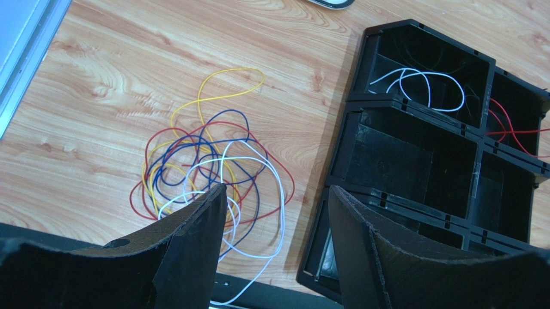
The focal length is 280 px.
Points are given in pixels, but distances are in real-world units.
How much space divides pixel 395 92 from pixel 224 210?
377mm

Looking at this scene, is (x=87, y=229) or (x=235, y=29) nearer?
(x=87, y=229)

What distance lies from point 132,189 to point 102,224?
4.8 centimetres

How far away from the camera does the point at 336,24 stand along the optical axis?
424mm

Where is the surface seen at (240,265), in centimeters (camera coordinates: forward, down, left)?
(34.3, 13.3, 4.8)

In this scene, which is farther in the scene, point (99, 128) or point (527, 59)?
point (527, 59)

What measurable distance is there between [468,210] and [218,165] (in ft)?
1.03

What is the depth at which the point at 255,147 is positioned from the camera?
14.46 inches

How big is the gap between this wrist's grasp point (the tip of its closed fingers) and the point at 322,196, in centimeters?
21.1

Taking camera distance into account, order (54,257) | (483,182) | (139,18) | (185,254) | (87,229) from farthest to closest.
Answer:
1. (483,182)
2. (139,18)
3. (87,229)
4. (185,254)
5. (54,257)

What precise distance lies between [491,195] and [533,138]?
11.2 centimetres

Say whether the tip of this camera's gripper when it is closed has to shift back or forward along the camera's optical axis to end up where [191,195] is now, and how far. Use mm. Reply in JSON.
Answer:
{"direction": "forward", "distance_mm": 189}

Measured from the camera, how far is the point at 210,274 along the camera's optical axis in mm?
114

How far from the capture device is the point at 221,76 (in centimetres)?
36.7

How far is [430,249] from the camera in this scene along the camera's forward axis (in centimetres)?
6.9

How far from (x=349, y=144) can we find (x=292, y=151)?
76mm

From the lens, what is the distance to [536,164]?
38.7 cm

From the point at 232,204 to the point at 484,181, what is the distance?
0.41 m

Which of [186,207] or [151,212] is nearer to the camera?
[186,207]

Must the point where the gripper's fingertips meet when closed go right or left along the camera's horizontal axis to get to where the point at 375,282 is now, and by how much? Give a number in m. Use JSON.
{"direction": "right", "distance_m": 0.028}

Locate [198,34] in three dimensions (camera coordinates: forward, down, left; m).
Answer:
(0.366, -0.162, 0.106)

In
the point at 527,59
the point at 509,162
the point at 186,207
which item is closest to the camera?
the point at 186,207

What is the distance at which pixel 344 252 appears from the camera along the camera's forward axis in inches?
4.43

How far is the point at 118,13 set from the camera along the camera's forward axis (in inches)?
13.50

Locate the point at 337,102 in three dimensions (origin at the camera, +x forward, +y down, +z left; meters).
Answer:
(0.407, -0.080, -0.085)

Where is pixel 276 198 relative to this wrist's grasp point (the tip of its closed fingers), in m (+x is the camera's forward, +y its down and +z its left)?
(0.216, 0.036, 0.002)

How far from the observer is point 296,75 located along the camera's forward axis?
0.40 metres
